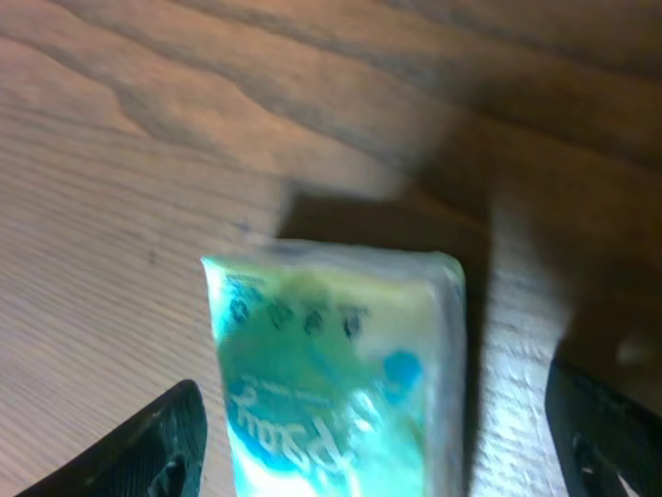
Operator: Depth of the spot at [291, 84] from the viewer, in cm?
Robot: Approximately 10.5 cm.
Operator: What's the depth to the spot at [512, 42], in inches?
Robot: The depth is 3.2 in.
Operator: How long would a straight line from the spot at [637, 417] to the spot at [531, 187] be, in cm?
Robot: That's roughly 4.4 cm.
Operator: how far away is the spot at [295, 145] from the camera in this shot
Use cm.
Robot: Roughly 10.8 cm from the viewpoint.
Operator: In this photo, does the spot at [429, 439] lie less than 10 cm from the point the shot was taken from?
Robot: Yes.
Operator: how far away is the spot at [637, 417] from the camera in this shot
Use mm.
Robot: Around 65 mm.
